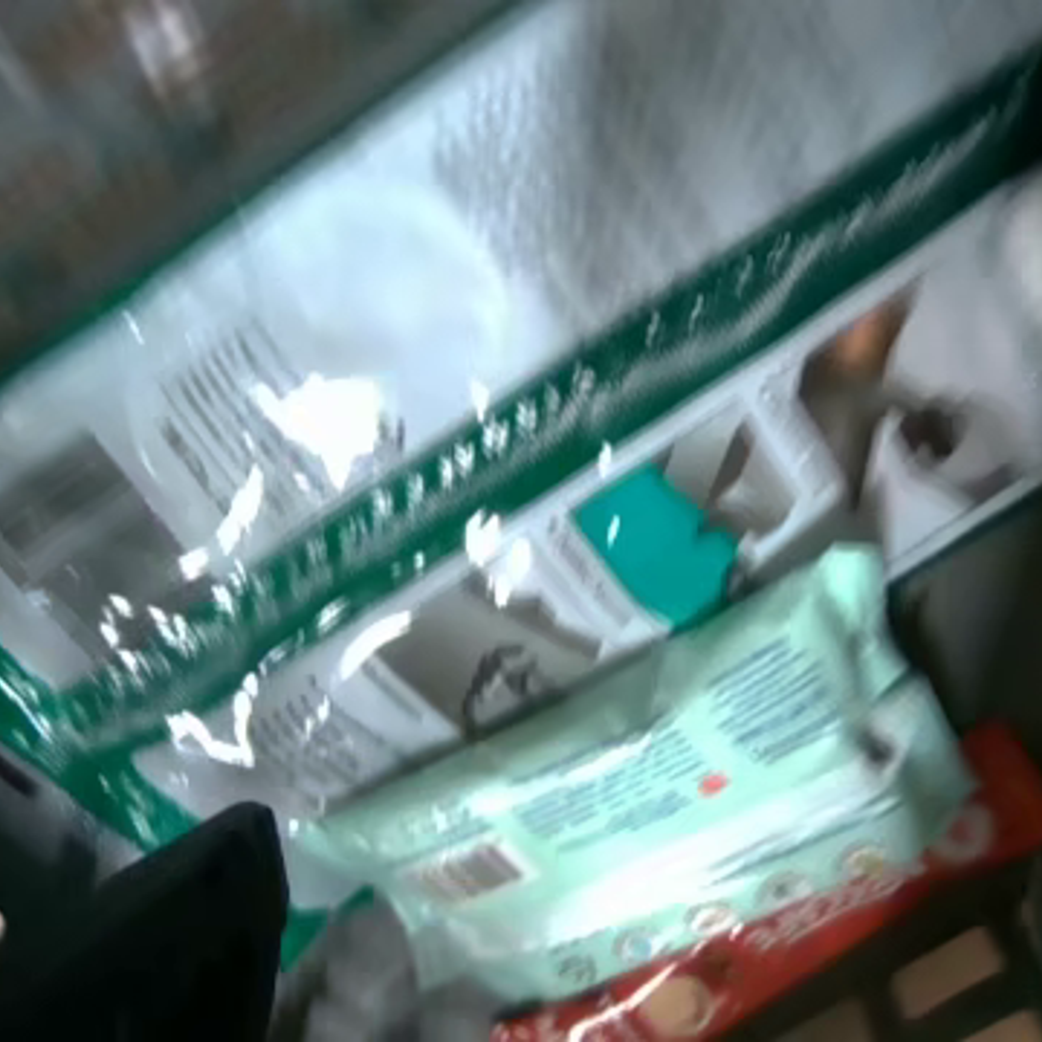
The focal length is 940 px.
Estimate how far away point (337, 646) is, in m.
0.187
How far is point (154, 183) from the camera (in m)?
0.149
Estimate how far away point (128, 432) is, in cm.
16.9
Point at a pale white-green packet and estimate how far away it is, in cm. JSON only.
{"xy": [739, 777], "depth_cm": 19.1}
